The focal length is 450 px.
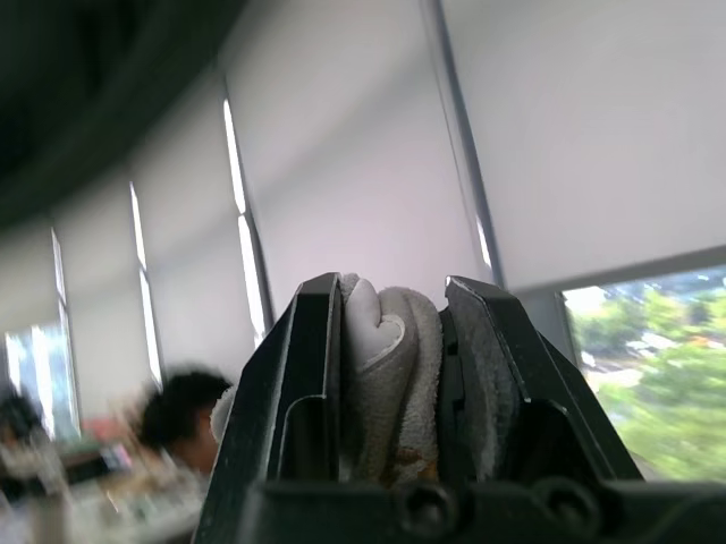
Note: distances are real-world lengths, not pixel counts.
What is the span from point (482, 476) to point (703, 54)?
2.791 feet

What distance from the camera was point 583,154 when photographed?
0.816 metres

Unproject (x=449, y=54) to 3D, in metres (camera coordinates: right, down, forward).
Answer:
(0.195, -0.502, 1.001)

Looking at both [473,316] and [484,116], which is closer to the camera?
[473,316]

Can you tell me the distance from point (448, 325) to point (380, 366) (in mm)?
22

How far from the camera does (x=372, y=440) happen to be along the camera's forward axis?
0.076 metres

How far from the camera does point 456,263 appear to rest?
3.394 ft

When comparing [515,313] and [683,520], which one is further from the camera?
[515,313]

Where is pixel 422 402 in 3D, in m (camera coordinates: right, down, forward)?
(0.010, 0.023, 0.079)

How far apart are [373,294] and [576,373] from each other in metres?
0.040

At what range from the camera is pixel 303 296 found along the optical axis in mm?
80

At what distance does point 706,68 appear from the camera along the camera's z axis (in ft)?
2.166

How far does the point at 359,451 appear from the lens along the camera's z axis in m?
0.076

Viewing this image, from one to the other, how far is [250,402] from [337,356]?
15 mm

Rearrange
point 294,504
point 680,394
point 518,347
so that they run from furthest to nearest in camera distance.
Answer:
point 680,394, point 518,347, point 294,504

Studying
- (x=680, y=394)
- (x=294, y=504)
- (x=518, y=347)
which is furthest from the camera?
(x=680, y=394)

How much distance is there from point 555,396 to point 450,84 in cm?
106.0

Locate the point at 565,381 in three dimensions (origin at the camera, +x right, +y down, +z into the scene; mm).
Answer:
(29, 16, 64)

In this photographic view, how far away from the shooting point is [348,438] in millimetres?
76

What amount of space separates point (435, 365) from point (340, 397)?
0.019m

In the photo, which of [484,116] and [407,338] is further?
[484,116]

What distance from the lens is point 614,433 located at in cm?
6.1

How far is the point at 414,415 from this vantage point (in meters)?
0.079
